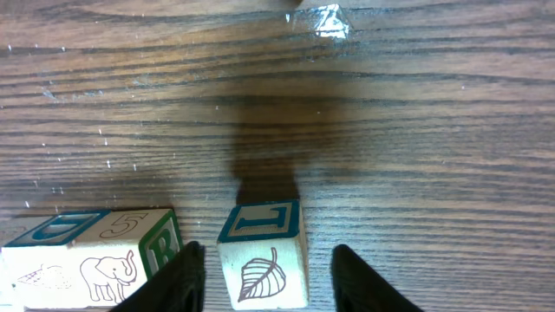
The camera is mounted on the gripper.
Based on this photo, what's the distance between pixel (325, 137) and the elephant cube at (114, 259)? 9.5 cm.
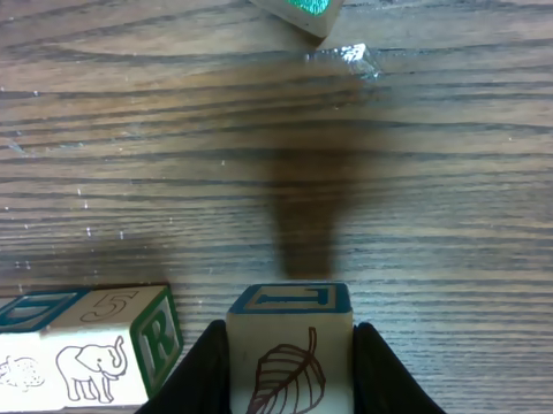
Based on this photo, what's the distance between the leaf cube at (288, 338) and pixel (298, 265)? 5.4 cm.
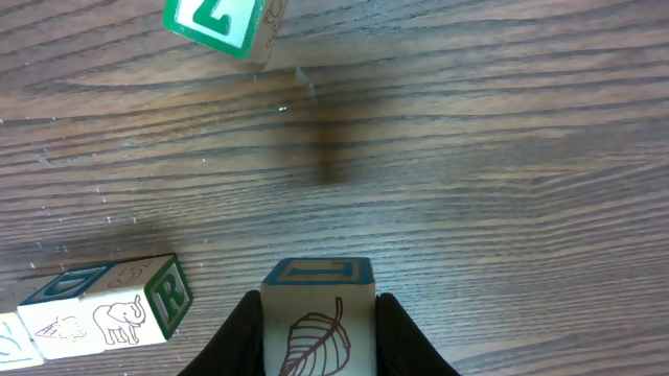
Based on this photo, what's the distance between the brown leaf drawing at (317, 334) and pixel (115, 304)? 10.9 cm.
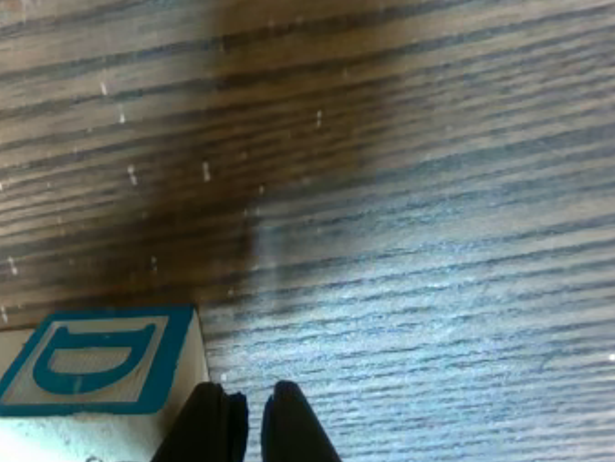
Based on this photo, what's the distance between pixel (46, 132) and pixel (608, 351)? 10.7 cm.
